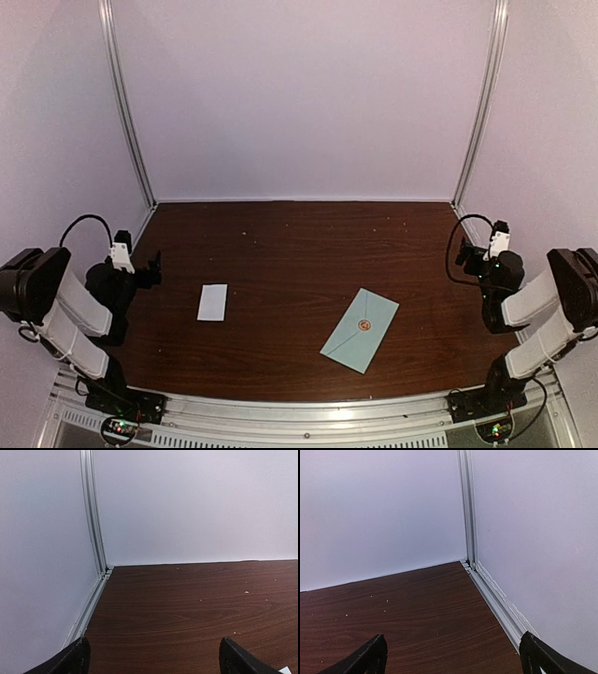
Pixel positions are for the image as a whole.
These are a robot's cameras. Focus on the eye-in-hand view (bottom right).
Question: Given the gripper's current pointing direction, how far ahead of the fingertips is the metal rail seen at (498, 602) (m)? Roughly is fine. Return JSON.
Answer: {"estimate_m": 0.19}

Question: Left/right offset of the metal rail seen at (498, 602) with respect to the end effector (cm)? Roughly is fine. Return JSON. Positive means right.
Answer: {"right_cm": 10}

